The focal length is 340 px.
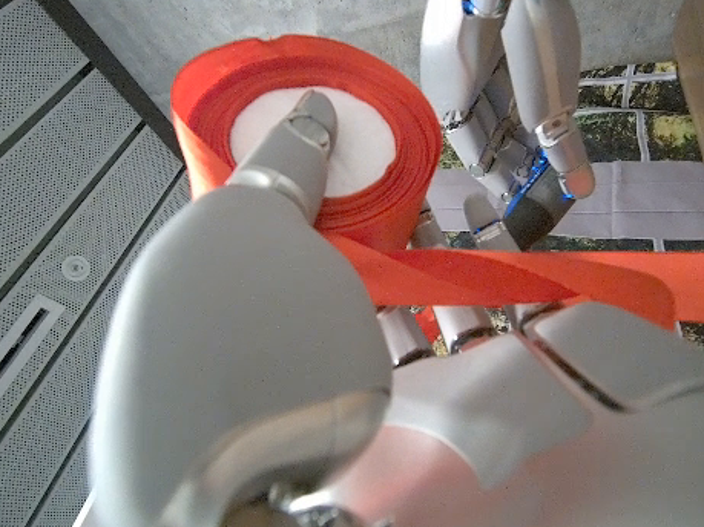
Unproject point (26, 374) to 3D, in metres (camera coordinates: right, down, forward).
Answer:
(-0.921, 0.292, 1.021)

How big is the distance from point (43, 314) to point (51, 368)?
0.15 m

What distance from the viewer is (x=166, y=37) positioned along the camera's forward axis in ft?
3.56

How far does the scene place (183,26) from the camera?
103.6 cm

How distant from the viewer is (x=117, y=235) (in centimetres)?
122.9

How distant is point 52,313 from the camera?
107.2cm

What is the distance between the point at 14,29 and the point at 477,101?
1326mm

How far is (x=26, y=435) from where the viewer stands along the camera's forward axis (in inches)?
40.33

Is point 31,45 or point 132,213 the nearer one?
point 31,45

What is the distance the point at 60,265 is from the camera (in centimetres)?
108.9

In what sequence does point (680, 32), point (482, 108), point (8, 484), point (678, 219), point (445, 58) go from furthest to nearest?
1. point (8, 484)
2. point (680, 32)
3. point (678, 219)
4. point (482, 108)
5. point (445, 58)

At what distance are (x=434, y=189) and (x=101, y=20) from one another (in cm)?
115.0

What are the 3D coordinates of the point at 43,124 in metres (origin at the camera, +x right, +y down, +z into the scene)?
(-0.882, -0.365, 1.043)

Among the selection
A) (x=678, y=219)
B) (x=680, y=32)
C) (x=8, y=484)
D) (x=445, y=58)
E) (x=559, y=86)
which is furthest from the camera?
(x=8, y=484)

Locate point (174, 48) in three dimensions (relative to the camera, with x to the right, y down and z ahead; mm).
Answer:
(-548, -613, 1106)

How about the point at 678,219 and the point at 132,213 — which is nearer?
the point at 678,219

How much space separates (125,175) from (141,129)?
0.578 ft

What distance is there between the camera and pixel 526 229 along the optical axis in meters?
0.24

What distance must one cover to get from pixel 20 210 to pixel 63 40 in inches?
19.12

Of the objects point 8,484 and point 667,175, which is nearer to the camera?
point 667,175

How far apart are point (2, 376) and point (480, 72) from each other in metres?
1.34

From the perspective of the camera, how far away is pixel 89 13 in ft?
3.59

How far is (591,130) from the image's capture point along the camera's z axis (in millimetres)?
641
